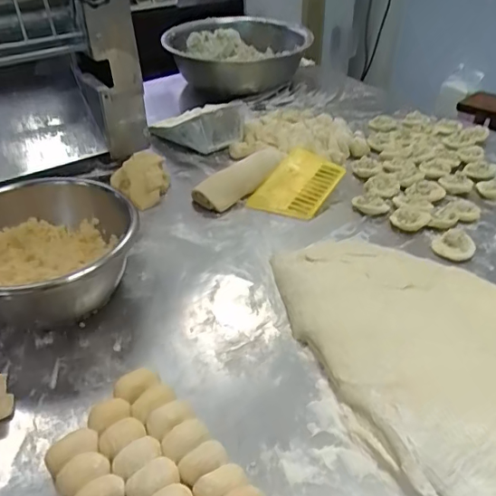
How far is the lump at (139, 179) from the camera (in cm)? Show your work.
Edge pixels: (162, 157), (127, 197)
Physical size ≈ 9.4 cm
Size in the image = √((162 − 127)² + (197 − 157)²) = 53 px
Focal length ≈ 510 px
Depth = focal length × physical size / size in the image = 510 × 9.4 / 53 = 90.5 cm
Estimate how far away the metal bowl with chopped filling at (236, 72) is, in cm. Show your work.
Edge pixels: (161, 41), (313, 41)
Physical size ≈ 42.0 cm
Size in the image = 313 − 161 = 152 px
Depth = focal length × physical size / size in the image = 510 × 42.0 / 152 = 140.9 cm
